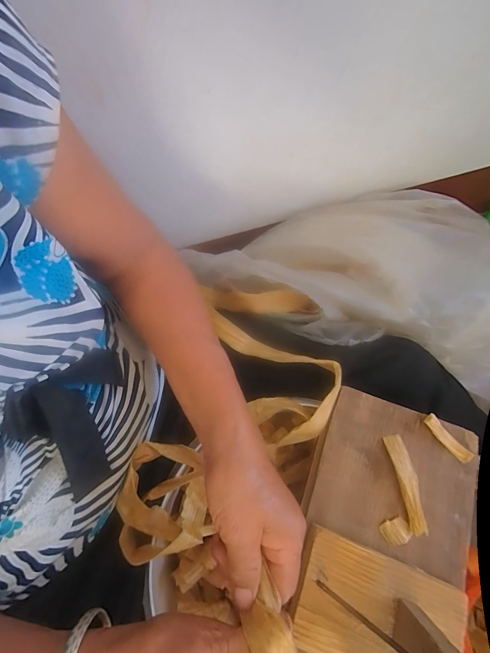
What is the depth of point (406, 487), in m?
0.306
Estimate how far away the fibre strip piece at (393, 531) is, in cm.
29.8
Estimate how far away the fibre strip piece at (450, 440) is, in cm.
32.6
